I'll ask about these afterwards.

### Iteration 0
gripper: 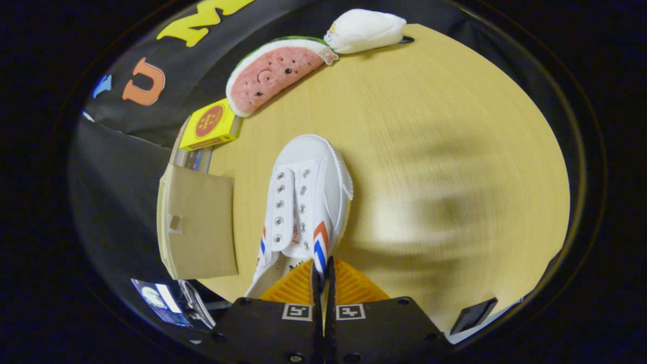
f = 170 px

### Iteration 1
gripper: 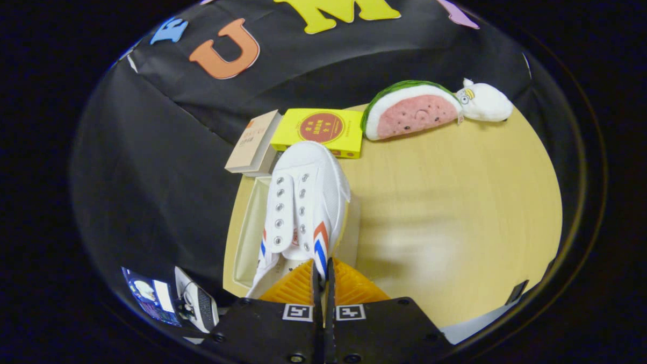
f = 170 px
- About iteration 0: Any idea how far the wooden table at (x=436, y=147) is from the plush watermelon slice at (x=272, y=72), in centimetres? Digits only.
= 33.4
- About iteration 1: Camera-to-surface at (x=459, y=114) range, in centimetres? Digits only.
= 33.0

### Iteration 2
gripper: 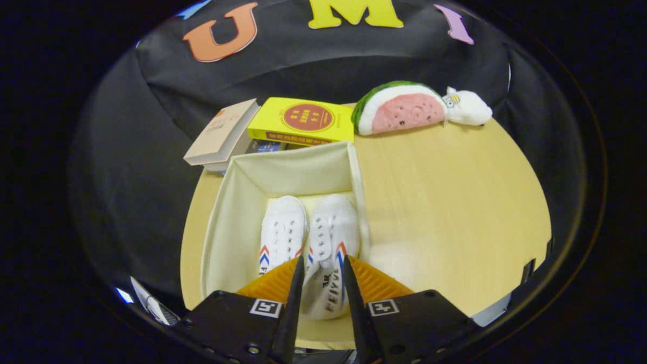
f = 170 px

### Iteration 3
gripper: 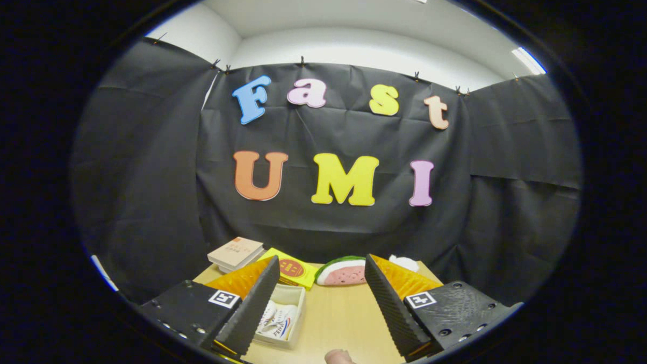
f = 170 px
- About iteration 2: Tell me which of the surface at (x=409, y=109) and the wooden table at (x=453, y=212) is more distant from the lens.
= surface at (x=409, y=109)
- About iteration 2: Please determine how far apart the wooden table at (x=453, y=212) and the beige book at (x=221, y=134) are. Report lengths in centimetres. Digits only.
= 55.7
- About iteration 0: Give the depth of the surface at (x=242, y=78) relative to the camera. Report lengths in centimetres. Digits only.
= 27.6
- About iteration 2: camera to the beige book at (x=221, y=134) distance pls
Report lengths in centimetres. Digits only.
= 35.8
